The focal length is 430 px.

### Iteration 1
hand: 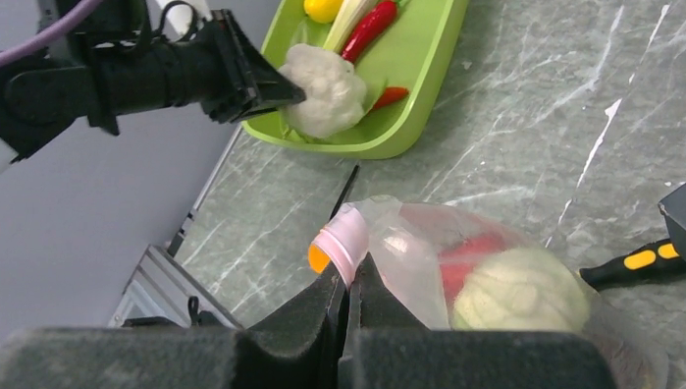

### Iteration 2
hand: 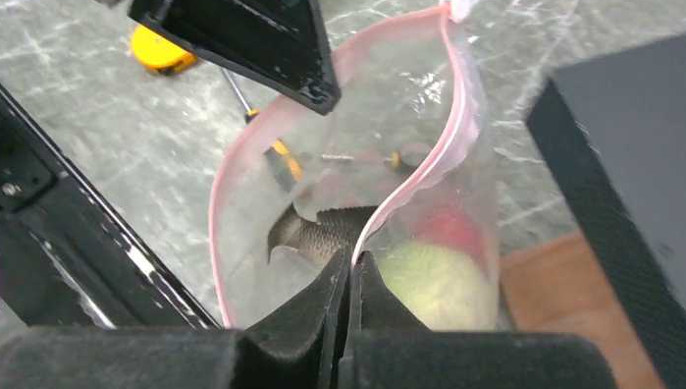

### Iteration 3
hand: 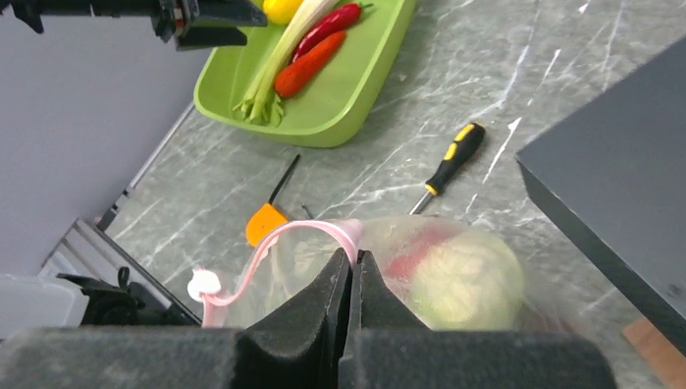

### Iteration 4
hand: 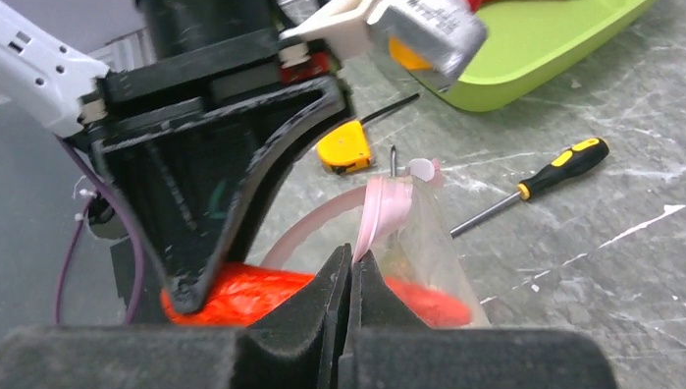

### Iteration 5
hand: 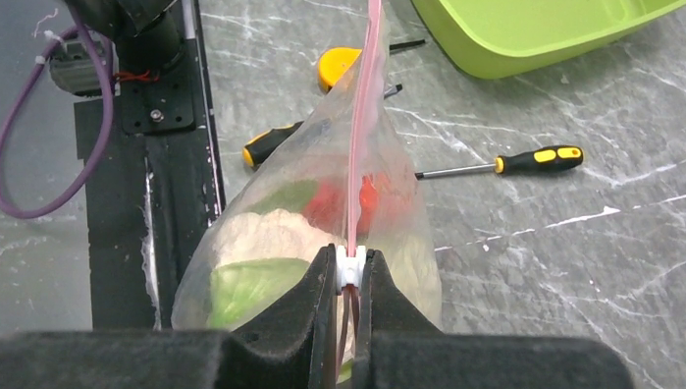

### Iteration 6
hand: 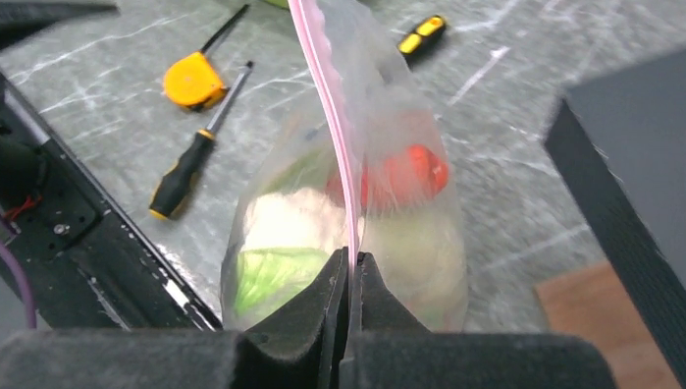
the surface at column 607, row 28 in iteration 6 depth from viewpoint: 18.4 inches
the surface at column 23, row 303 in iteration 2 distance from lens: 16.5 inches
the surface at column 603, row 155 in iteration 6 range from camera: 6.6 inches
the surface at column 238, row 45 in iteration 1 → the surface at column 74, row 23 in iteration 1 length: 5.4 inches
